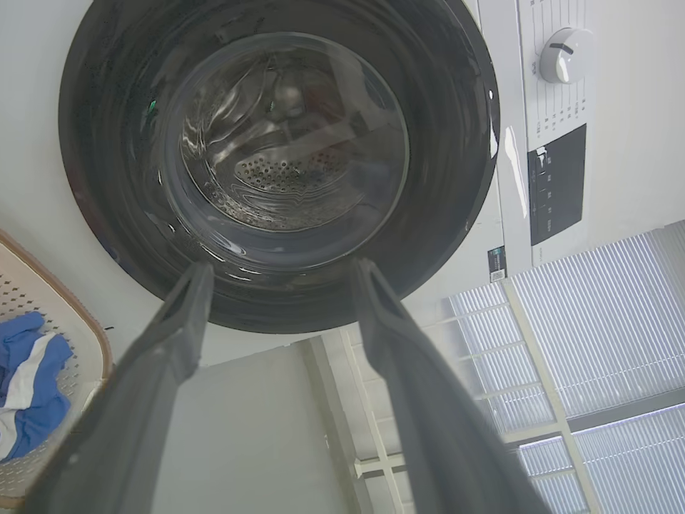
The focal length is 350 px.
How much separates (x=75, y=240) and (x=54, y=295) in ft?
0.26

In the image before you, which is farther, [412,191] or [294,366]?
[294,366]

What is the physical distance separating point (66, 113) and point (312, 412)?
63.85 inches

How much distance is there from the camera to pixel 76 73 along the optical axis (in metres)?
0.31

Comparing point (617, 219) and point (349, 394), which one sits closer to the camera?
point (617, 219)

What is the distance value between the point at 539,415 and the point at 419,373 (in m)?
2.27

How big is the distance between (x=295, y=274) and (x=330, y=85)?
260 millimetres

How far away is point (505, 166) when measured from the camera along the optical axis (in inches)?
18.79

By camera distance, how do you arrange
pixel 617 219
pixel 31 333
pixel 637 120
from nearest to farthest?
pixel 31 333 < pixel 637 120 < pixel 617 219

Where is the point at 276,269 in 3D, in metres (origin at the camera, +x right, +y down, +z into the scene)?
(-0.101, 0.019, 0.520)

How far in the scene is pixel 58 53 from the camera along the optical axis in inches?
12.51

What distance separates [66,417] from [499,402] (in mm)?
2041

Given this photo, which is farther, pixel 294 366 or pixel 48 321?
pixel 294 366

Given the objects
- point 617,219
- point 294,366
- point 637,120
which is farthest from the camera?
point 294,366

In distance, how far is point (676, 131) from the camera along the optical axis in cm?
52.2

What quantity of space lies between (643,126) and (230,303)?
2.048 ft

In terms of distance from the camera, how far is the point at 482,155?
1.372 ft

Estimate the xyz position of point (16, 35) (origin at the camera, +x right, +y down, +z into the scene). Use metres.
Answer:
(-0.335, -0.231, 0.301)

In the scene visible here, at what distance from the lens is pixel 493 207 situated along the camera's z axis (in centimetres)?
50.9

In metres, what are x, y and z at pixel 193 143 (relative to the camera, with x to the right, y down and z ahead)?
(-0.193, -0.147, 0.427)

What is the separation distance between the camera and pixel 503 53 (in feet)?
1.29

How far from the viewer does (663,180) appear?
0.57 metres

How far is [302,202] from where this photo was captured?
0.51 m
